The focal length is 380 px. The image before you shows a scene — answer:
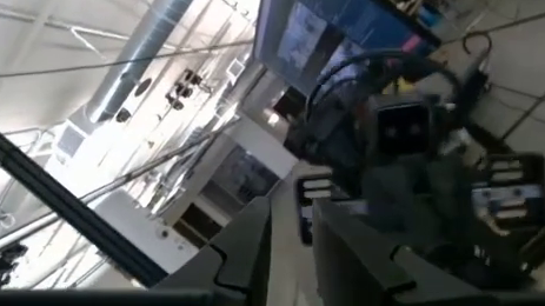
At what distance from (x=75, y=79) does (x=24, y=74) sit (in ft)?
2.182

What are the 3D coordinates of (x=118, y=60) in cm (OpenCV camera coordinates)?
(-142.8, -85.5, 345.4)

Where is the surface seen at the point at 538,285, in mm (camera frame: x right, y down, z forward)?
(365, 182, 541)

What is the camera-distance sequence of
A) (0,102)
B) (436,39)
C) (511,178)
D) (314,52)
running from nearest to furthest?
(511,178) → (436,39) → (314,52) → (0,102)

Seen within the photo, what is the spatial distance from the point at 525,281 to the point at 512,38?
3966mm

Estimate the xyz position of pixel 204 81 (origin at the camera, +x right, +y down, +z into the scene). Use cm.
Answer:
(-93.2, -96.8, 514.8)

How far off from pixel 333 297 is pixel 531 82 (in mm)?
3419

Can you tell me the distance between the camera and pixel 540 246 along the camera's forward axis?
0.566 metres

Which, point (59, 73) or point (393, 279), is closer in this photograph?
point (393, 279)

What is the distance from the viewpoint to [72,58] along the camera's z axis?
3.322 meters

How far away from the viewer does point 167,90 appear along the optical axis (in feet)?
16.539

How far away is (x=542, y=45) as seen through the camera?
3150mm

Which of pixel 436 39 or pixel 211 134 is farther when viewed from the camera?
pixel 211 134

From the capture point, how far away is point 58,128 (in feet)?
12.049

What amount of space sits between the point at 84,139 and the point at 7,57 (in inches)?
44.28

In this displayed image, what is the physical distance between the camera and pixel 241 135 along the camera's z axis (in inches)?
203.20

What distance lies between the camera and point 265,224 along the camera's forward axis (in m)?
0.086

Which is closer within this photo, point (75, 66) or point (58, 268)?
point (75, 66)

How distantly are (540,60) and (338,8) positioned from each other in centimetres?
288.8

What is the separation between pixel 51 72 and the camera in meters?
3.130

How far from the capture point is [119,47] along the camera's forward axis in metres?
3.847

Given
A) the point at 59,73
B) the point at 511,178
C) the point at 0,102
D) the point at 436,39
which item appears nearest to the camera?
the point at 511,178

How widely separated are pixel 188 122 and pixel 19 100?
2.259 metres
